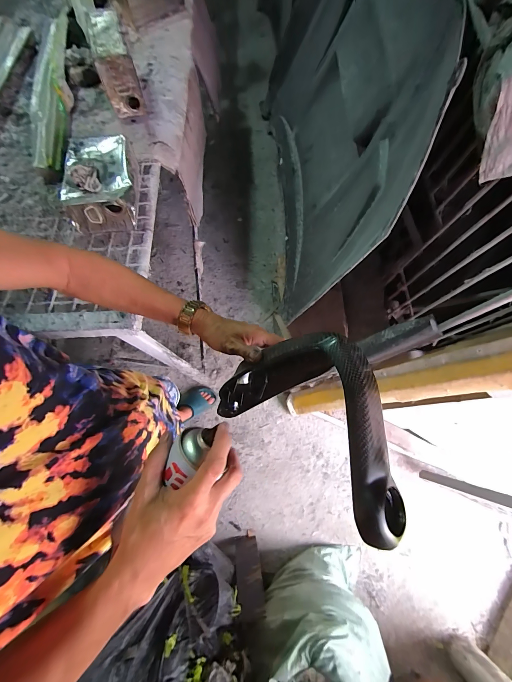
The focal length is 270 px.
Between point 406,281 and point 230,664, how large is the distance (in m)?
1.332

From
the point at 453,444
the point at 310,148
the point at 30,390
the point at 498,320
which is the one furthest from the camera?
the point at 310,148

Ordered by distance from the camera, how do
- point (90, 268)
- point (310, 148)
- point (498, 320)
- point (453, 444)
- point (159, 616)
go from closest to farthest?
point (90, 268) → point (498, 320) → point (159, 616) → point (453, 444) → point (310, 148)

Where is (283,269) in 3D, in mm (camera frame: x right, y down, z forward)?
(170, -434, 1675)

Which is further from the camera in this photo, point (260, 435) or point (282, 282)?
point (282, 282)

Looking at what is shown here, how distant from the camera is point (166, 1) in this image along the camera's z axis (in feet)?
3.727

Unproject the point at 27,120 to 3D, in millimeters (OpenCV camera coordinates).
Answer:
(-739, -717, 891)

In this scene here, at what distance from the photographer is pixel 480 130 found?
2.128 ft

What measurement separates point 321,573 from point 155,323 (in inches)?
55.38

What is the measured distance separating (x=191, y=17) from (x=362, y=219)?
1.207 meters

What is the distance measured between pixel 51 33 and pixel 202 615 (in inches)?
82.08

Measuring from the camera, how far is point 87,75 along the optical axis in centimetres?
97.6

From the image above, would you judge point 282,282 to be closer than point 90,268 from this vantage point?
No

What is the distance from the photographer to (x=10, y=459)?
0.775 feet

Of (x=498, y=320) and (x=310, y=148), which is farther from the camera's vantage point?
(x=310, y=148)

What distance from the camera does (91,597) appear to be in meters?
0.246

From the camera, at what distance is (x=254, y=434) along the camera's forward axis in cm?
142.8

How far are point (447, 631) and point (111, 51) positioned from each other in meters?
2.431

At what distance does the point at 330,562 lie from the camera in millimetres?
1177

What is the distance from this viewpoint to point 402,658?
1.153 m

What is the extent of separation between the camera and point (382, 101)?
999 mm

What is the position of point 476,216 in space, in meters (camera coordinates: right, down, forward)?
(0.562, -0.317, 0.699)

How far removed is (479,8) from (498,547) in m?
1.962
